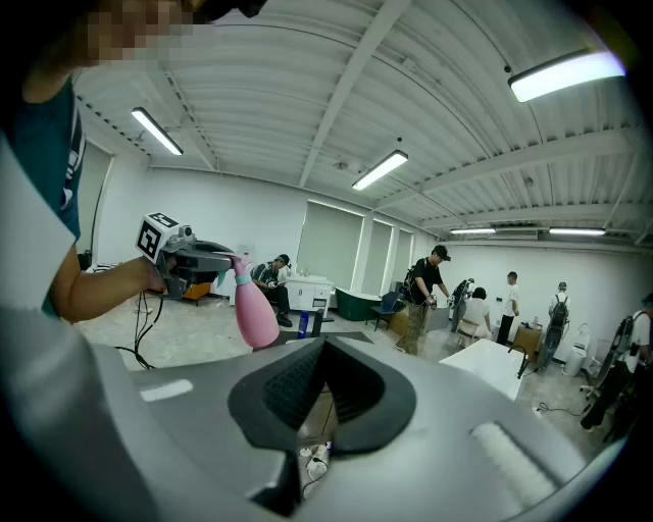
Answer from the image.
More than 0.47ft between the camera and the bottle near (256, 312)? (yes/no) Yes
How far is the point at (342, 204) from me, looking through this camera in feet? 12.8
How far away does the point at (406, 241) sit from the point where this was shot in feet? 15.6
Please tell me the depth of the point at (367, 280) as seen from the camera. [feet] 14.4
Between the point at (385, 345) and the point at (314, 233), which is nearer the lens? point at (385, 345)
What is the depth value of the point at (351, 170) in feet? 8.6
